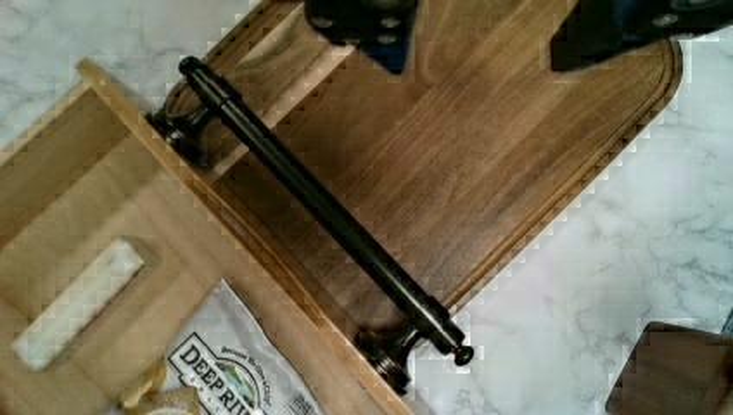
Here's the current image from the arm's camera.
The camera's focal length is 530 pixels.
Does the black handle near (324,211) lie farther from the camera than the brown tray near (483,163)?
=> nope
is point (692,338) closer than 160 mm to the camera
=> nope
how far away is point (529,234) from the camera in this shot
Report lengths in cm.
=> approx. 44 cm
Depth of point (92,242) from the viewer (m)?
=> approx. 0.45 m
